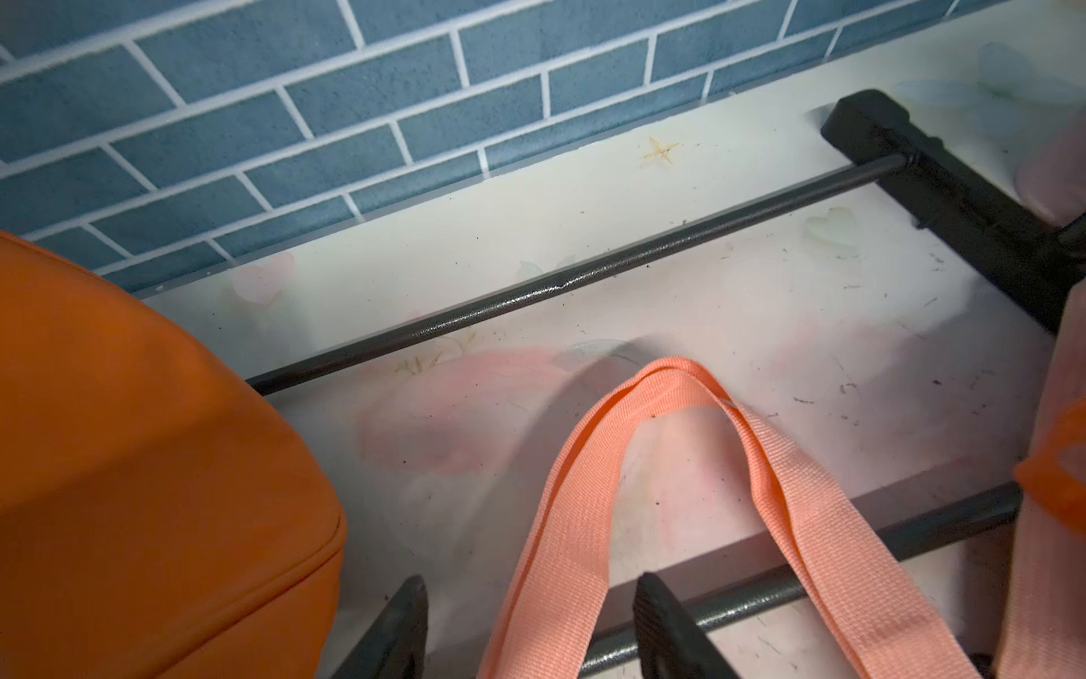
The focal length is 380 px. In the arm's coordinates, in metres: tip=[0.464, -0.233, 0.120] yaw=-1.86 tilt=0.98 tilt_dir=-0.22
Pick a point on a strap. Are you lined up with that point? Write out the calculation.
Strap: at (888, 628)
Going straight down, the gripper lands at: (548, 582)
Error right in the picture: about 0.121 m
Error up in the picture: about -0.014 m
Picture right, in the arm's axes = (cos(yaw), sin(yaw)) = (cos(-1.86), sin(-1.86)) = (-0.285, -0.958)
Picture up, in the arm's axes = (-sin(yaw), cos(yaw)) = (0.958, -0.285)
Move = error right * picture right + error up * picture up = 0.121 * (-0.285, -0.958) + (-0.014) * (0.958, -0.285) = (-0.048, -0.112) m
Target = tip + move = (0.464, -0.233) + (-0.048, -0.112) = (0.416, -0.345) m
Length of the move = sqrt((-0.048)^2 + (-0.112)^2) = 0.122 m
Lined up (within 0.02 m)? 0.122 >= 0.02, so no
